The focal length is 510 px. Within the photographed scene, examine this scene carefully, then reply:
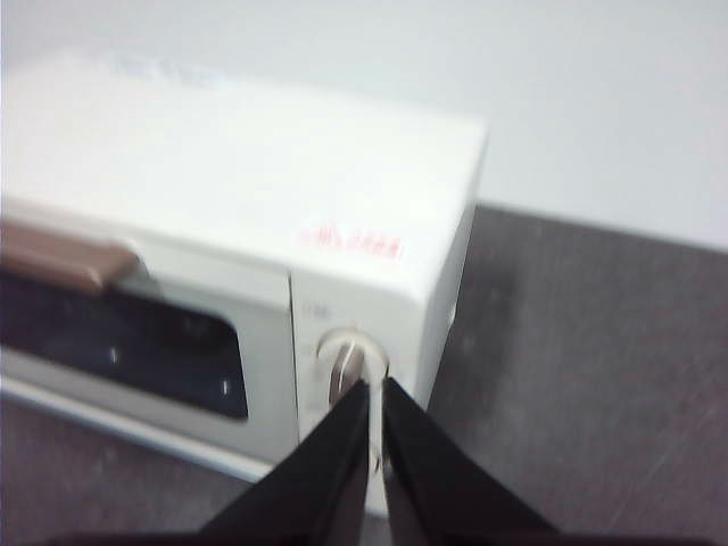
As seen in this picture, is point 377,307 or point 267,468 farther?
point 267,468

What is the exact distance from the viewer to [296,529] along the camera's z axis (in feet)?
0.216

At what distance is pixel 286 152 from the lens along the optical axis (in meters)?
0.318

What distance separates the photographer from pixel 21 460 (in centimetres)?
36.9

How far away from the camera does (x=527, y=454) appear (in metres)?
0.396

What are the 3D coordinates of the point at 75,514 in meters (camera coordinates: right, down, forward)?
(-0.197, 0.162, 0.340)

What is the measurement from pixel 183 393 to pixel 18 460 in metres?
0.152

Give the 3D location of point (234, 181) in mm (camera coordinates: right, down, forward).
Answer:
(-77, -50, 285)

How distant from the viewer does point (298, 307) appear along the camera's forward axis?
0.245m

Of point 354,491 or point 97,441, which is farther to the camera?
point 97,441

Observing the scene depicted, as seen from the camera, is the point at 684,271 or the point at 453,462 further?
the point at 684,271

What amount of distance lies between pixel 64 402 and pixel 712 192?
2.284 feet

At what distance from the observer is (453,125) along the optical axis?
36.9 centimetres

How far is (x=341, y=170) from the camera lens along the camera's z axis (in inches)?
11.97

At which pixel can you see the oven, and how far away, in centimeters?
(263,193), 27.6 centimeters

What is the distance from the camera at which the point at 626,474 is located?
0.386 meters

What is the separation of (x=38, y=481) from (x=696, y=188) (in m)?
0.714

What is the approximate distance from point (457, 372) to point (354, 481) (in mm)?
382
